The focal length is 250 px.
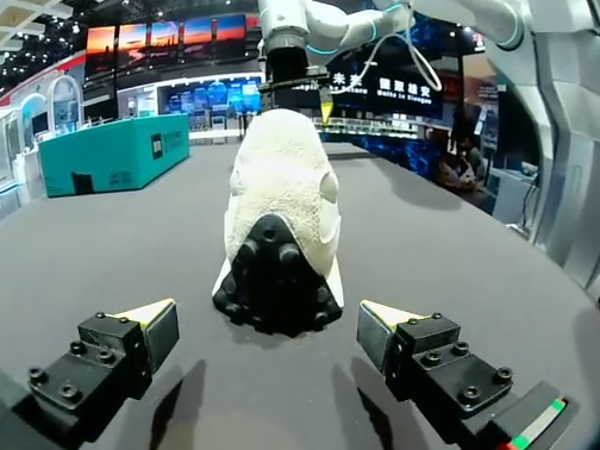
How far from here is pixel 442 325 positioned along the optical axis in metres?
0.070

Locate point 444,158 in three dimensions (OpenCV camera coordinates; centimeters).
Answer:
(192.2, -84.0, 284.8)

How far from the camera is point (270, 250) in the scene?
12.2cm

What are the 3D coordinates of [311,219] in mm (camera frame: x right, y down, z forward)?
(6, -3, 127)

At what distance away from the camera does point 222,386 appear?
11.0cm

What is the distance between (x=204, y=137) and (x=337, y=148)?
155.41 inches

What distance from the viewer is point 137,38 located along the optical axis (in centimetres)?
305.3

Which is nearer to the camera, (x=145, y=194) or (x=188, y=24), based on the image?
(x=145, y=194)

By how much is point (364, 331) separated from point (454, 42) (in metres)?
3.976

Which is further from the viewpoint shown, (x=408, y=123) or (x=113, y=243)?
(x=408, y=123)

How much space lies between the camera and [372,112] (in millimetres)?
2415

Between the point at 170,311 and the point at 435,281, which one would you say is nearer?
the point at 170,311

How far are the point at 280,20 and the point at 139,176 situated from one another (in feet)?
1.336

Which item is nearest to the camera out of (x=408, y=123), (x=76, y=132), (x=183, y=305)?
(x=183, y=305)

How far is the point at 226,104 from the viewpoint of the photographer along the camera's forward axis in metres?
3.990

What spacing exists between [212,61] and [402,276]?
192.37 inches

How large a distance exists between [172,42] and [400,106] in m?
4.136

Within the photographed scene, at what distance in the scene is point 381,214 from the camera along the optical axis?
12.93 inches

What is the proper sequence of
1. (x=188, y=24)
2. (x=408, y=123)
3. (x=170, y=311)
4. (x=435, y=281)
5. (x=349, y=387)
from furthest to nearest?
(x=188, y=24)
(x=408, y=123)
(x=435, y=281)
(x=349, y=387)
(x=170, y=311)

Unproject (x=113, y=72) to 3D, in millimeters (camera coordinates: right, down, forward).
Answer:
(-3576, -2978, 3209)

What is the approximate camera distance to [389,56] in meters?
2.165

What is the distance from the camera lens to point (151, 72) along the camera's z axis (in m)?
3.466

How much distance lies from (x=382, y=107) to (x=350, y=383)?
2796mm
